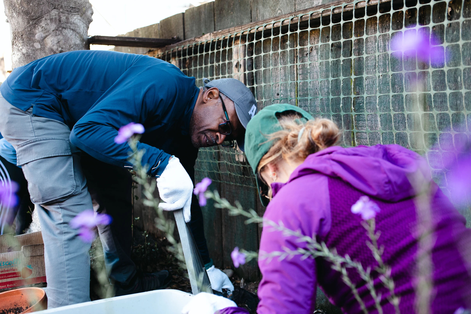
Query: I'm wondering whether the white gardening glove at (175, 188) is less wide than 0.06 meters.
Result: No
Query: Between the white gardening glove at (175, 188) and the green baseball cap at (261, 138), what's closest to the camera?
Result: green baseball cap
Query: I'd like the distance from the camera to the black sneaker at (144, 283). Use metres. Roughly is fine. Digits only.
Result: 2.1
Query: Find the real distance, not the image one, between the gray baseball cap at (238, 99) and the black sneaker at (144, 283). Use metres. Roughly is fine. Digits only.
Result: 0.9
